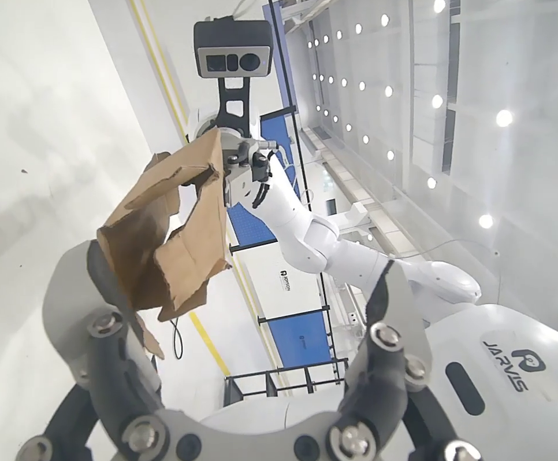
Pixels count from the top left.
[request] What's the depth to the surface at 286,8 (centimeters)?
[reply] About 592.5 cm
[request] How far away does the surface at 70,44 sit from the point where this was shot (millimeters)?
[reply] About 396 mm
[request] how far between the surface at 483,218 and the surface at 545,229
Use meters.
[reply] About 0.900 m
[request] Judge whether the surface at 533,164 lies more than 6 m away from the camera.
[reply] No
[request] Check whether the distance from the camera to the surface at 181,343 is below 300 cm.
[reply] Yes
